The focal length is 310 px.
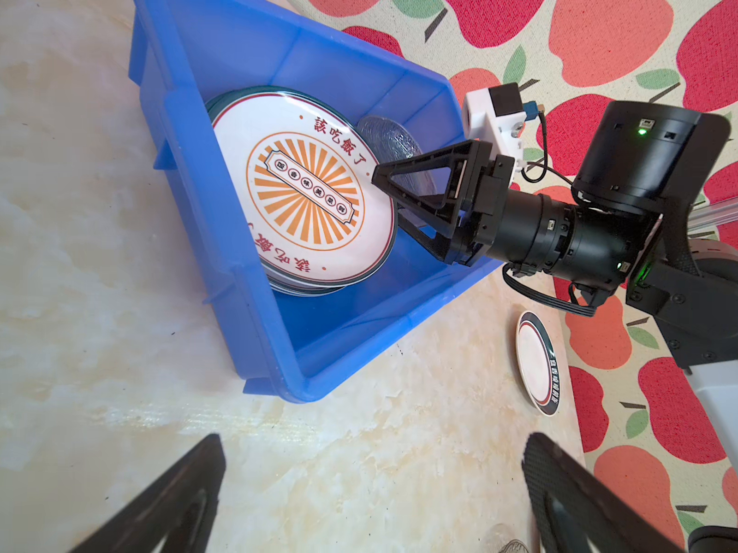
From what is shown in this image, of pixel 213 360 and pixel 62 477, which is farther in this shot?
pixel 213 360

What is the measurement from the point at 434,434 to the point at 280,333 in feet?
0.911

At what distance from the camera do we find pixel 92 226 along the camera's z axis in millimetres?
200

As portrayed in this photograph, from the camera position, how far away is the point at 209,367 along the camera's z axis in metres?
0.225

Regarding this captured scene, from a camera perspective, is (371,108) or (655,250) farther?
(371,108)

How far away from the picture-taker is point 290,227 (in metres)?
0.260

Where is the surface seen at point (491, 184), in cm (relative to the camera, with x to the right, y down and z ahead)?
(8.8, -6.2, 21.9)

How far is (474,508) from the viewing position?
380 millimetres

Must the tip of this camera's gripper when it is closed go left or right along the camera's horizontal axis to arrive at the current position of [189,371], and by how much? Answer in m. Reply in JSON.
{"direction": "left", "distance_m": 0.124}

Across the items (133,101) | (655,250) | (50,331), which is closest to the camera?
(50,331)

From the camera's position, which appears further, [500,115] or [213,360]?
[500,115]

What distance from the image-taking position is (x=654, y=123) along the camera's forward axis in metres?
0.189

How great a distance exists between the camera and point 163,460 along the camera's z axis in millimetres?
196

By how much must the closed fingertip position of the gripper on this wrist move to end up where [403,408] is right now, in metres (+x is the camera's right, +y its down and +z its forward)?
(0.037, 0.087, 0.247)

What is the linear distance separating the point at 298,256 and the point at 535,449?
20.7cm

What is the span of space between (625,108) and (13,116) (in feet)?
1.256

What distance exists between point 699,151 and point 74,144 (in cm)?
39.7

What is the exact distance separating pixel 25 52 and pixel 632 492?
1042 mm

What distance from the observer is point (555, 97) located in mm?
509

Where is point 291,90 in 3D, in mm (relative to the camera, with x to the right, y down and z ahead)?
(-72, -162, 287)

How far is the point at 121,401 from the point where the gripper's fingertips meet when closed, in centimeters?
17.8

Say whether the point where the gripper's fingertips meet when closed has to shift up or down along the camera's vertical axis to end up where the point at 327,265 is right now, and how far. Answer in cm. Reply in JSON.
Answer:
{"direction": "up", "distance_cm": 5.8}

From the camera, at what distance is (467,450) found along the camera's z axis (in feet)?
1.307

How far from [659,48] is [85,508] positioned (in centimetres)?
76.5

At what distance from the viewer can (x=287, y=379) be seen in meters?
0.159

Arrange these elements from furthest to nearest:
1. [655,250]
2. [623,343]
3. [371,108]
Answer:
[623,343]
[371,108]
[655,250]

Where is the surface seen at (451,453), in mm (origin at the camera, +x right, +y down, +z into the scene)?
(100, 200, 377)
